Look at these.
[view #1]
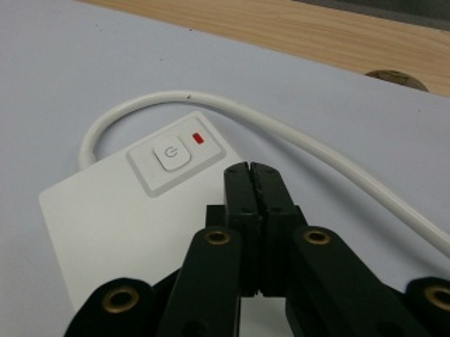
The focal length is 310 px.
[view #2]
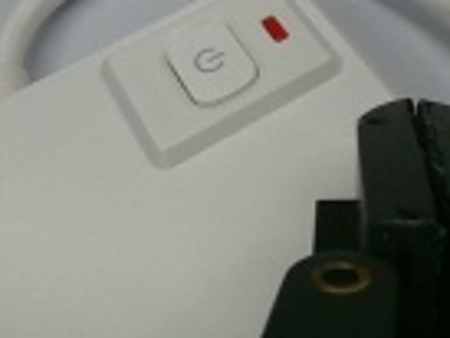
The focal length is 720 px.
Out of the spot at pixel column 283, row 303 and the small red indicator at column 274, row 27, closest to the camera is the spot at pixel column 283, row 303.
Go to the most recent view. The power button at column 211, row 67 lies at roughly 133 mm from the camera.
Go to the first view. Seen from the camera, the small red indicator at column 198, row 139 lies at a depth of 139 mm.
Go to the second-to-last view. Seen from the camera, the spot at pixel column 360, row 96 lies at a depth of 181 mm.
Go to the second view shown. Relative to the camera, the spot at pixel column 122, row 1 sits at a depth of 181 mm.
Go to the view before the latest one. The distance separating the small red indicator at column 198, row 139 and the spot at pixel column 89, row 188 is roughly 52 mm.
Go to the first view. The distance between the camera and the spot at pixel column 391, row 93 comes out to 181 mm.
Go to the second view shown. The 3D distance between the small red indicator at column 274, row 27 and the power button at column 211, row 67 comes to 14 mm.
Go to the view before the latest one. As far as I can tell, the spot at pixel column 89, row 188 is 132 mm from the camera.
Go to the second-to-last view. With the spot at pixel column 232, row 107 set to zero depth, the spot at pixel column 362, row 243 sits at -38 mm.
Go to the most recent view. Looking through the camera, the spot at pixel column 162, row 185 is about 125 mm away.
